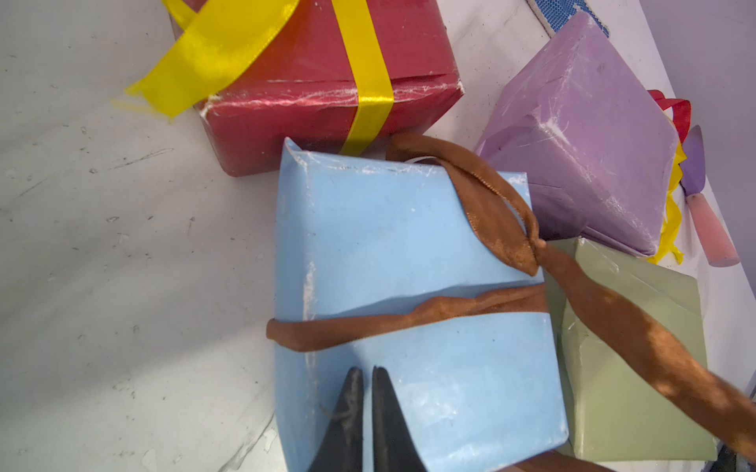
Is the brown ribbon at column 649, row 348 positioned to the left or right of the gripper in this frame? right
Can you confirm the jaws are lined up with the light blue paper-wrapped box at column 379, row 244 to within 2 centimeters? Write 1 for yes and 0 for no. 0
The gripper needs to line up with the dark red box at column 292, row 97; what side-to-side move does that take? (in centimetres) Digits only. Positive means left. +3.3
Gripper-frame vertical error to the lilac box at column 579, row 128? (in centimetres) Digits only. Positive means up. +6.6
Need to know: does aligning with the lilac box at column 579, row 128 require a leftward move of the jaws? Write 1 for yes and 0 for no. 0
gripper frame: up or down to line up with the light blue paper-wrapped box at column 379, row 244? up
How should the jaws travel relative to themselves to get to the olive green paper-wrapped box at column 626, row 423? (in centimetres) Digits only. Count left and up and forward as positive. [-16.3, -9.1, +3.7]
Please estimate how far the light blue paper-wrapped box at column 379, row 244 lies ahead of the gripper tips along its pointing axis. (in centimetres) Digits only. 3.5
